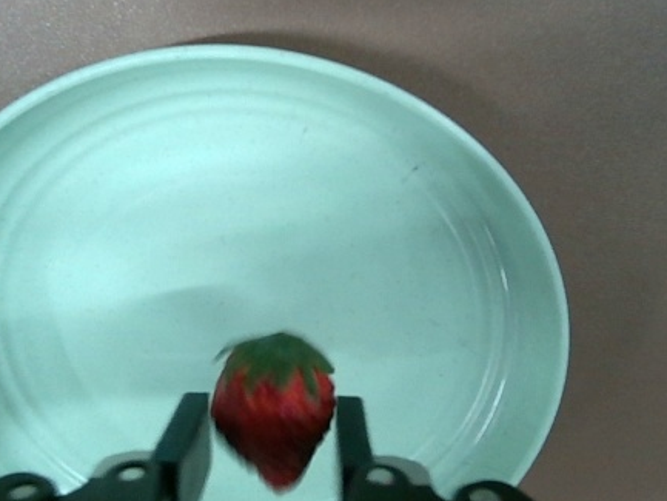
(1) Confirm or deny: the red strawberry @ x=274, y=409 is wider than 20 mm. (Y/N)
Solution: Y
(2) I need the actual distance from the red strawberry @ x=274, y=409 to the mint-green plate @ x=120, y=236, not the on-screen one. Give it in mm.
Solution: 79
